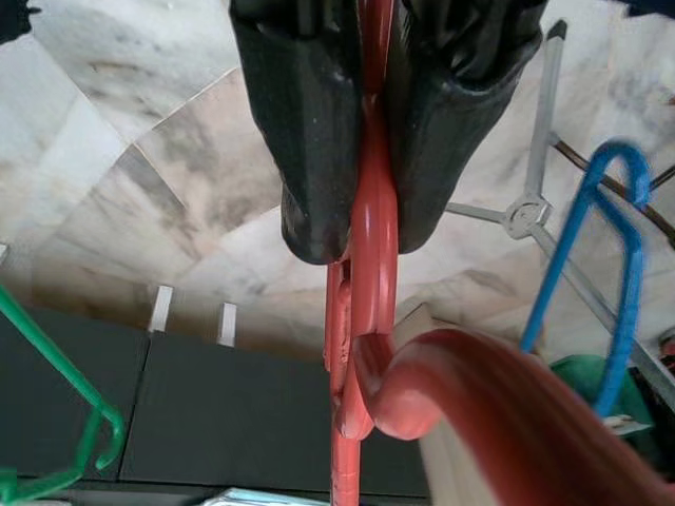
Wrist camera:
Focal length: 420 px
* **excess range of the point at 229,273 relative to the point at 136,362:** 27 cm
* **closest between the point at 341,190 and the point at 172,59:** The point at 341,190
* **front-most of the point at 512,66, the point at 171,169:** The point at 512,66
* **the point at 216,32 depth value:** 72 cm
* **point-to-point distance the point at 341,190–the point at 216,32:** 78 cm
